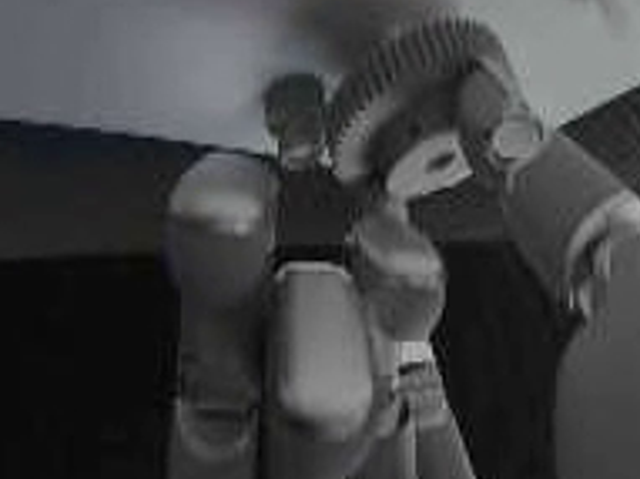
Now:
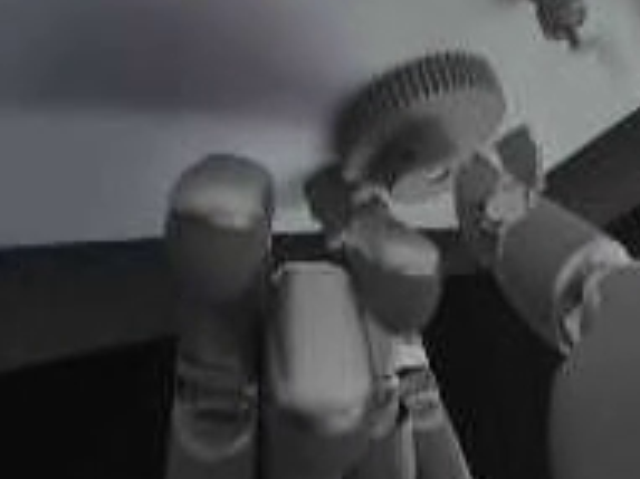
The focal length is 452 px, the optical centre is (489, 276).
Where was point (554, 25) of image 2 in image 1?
out of view
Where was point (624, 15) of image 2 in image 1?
out of view
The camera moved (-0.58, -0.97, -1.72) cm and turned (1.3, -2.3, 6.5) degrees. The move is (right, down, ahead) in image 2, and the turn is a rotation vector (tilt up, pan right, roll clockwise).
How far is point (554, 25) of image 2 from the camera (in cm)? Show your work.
In image 1: out of view, so can't triangulate
Estimated depth ≈ 11.3 cm
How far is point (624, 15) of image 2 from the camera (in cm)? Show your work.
In image 1: out of view, so can't triangulate
Estimated depth ≈ 15.2 cm
